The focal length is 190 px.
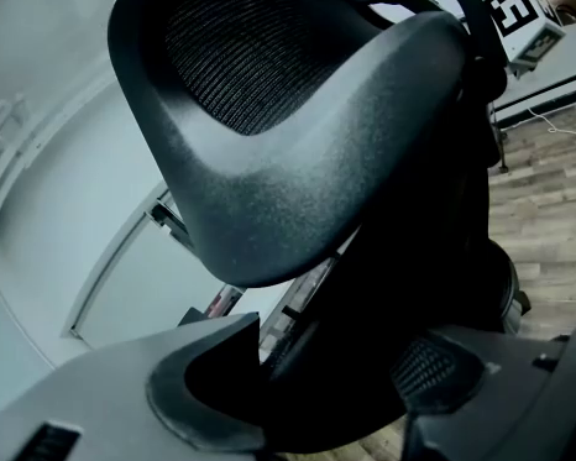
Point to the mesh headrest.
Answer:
(294, 129)

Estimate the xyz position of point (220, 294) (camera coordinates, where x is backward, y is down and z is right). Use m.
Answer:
(-1.611, 0.566, -0.603)

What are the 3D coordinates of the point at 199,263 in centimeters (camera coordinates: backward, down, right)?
(-156.0, 28.5, -75.8)

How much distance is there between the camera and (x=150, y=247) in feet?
4.71

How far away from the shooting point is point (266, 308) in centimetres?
88.9

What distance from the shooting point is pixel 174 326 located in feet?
4.69

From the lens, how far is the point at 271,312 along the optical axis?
864mm

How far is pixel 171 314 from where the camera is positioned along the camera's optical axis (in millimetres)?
1435

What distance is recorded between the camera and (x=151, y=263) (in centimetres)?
142.9

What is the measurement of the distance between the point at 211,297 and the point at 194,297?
0.15 m

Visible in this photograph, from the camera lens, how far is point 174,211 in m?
1.56

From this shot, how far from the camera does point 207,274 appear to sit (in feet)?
5.15
